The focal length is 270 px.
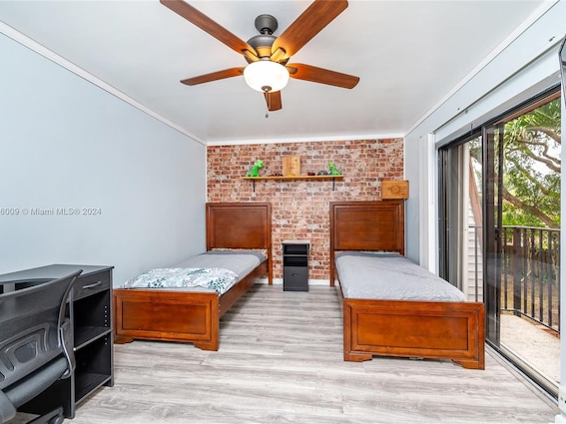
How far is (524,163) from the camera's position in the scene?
197 centimetres

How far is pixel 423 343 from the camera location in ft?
6.95

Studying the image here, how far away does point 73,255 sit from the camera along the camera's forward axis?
229 centimetres

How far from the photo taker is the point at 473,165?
8.38 ft

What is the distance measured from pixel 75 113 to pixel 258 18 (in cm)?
178

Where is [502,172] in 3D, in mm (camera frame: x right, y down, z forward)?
(1817, -330, 2154)

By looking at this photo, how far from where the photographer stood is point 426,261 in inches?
126

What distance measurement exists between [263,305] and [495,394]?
246 cm

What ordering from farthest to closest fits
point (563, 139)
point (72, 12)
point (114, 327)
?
point (114, 327) → point (72, 12) → point (563, 139)

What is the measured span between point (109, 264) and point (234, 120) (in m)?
2.29

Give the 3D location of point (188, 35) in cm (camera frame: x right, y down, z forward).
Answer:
(-66, -124, 191)

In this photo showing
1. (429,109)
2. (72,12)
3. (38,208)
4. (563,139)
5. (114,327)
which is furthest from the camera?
(429,109)

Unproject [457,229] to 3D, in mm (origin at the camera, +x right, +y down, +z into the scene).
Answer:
(1926, 197, 2887)

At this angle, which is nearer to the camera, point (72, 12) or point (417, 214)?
point (72, 12)

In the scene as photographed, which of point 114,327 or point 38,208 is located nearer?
point 38,208

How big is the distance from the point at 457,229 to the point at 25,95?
399 cm

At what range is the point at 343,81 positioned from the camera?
197 cm

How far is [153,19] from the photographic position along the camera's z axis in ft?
5.79

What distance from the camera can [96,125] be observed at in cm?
256

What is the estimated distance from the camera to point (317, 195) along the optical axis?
14.9 feet

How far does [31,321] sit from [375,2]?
8.16 ft

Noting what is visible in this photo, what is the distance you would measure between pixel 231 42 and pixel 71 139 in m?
1.68

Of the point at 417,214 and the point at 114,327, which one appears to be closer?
the point at 114,327
